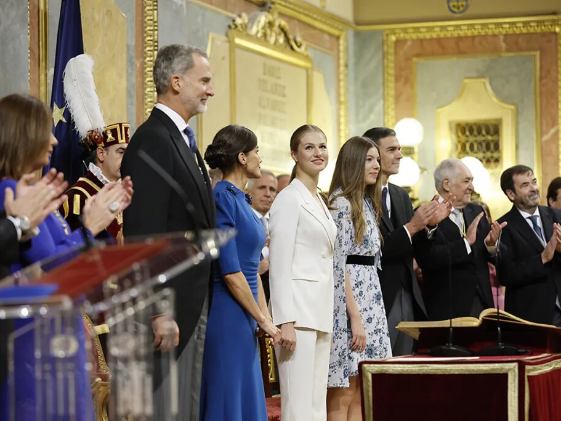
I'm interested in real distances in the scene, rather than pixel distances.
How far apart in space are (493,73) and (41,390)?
2028 centimetres

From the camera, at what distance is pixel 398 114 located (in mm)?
24697

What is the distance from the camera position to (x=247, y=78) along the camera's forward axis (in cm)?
1958

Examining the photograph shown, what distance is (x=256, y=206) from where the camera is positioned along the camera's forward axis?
14798 mm

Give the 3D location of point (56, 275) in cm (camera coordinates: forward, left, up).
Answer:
(428, 48, -14)

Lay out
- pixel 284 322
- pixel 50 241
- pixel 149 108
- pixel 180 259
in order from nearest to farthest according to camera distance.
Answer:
pixel 180 259
pixel 50 241
pixel 284 322
pixel 149 108

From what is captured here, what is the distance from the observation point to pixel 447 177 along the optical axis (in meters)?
13.6

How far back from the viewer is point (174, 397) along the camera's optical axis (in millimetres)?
4579

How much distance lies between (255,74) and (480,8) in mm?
5570

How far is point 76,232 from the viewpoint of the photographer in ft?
22.4

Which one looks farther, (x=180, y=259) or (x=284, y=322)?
(x=284, y=322)

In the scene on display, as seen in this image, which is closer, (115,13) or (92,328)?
(92,328)

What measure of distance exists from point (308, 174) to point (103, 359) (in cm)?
142

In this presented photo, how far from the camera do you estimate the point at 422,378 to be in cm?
798

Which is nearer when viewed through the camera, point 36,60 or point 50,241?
point 50,241

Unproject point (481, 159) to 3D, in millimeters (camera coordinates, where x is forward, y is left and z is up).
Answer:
(24161, -2417, 608)

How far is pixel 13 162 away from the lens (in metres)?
6.38

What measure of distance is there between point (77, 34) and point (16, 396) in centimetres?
659

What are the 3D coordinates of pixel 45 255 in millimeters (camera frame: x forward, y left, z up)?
(6390, 746, -143)

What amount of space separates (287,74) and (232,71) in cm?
227

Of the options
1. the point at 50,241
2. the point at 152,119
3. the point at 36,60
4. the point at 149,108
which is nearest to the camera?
the point at 50,241

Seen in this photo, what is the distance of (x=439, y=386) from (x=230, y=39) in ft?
37.0

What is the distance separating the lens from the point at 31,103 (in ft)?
21.1
